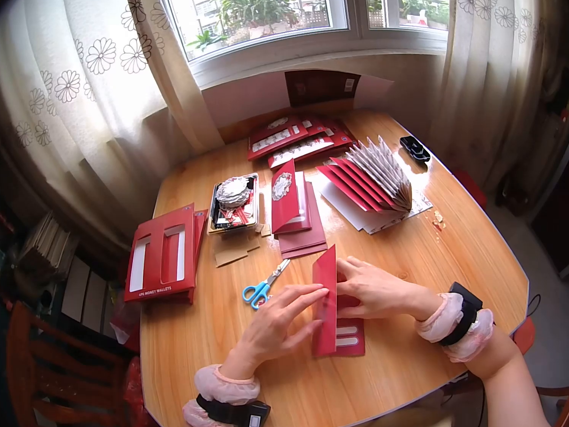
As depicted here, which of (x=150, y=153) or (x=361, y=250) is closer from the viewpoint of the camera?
(x=361, y=250)

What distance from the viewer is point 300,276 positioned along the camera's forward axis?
0.425 metres

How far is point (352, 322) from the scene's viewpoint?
0.345 metres

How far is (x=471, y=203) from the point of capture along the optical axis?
0.434 meters

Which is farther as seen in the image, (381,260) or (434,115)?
(434,115)

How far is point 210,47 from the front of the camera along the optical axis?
853mm

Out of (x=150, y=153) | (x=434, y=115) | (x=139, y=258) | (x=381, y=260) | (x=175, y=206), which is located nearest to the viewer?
(x=381, y=260)

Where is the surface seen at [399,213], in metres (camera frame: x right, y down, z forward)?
(0.250, 0.000, 0.465)

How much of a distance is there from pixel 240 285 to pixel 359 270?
0.230 m

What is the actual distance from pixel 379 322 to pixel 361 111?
0.748m

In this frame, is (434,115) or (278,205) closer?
(278,205)

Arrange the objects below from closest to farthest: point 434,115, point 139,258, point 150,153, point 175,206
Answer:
point 139,258 → point 175,206 → point 150,153 → point 434,115

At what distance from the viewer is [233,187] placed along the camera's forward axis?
0.560m

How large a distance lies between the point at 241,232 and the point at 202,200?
0.182m

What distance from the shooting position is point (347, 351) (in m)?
0.319

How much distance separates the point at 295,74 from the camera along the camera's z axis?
643 mm

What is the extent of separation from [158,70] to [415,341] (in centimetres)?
83.9

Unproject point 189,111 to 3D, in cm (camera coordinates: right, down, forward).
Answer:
(-29.4, -31.0, 62.5)

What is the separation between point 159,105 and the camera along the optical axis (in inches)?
23.80

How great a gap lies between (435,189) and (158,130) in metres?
0.859

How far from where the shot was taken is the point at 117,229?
910 mm

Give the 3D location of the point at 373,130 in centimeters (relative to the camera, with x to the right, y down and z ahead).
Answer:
(28.4, -27.1, 68.5)

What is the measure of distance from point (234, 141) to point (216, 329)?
63.4 cm
